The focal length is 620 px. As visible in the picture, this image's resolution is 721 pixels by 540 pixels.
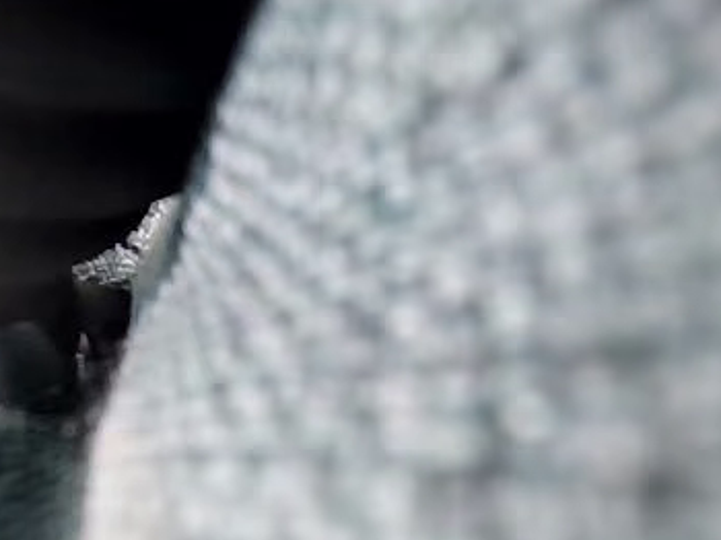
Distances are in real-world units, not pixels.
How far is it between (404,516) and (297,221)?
1.4 cm

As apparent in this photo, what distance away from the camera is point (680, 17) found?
0.02 m

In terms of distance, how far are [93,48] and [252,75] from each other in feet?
0.04

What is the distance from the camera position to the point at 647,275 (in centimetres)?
1.9

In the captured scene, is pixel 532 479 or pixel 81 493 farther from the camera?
pixel 81 493

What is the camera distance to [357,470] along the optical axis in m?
0.02

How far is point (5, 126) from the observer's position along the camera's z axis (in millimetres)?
40

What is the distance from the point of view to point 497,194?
0.063 ft

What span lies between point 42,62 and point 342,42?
21 millimetres

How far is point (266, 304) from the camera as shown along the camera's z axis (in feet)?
0.09

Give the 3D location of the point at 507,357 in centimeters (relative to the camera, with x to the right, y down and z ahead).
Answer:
(0.5, 0.3, 2.0)

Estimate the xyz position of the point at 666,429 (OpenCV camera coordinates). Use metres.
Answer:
(0.008, 0.004, 0.017)

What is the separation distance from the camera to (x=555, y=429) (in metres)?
0.02

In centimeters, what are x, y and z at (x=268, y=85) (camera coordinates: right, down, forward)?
(-0.5, -0.9, 3.2)

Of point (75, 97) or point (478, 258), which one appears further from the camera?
point (75, 97)

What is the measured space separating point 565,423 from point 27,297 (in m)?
0.06

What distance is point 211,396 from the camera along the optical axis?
0.03 m

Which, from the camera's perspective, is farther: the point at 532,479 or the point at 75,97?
the point at 75,97

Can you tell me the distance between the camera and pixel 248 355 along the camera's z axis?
0.03m

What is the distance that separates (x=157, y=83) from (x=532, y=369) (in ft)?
0.11
